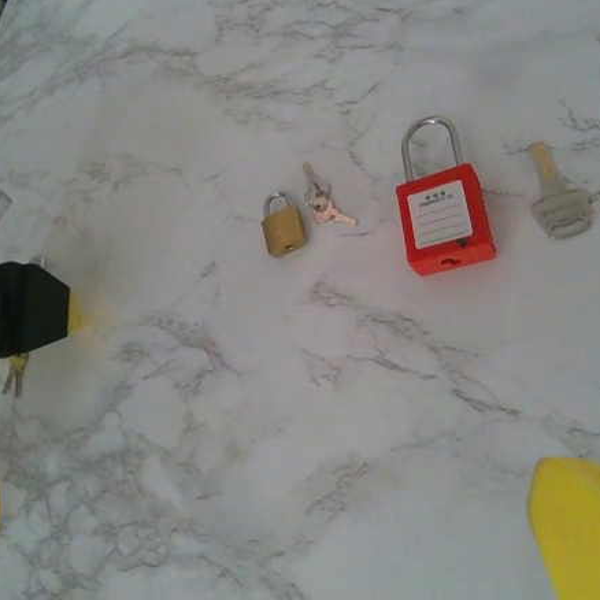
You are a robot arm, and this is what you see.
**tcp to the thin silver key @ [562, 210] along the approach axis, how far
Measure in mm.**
171 millimetres

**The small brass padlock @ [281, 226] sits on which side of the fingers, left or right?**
right

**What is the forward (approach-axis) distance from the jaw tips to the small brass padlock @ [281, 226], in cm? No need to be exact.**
24 centimetres

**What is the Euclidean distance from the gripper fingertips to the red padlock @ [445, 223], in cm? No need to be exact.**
20 centimetres

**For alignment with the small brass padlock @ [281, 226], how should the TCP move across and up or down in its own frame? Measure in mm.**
right by 11 millimetres and down by 37 millimetres

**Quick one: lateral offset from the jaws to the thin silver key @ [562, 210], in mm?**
right by 139 millimetres

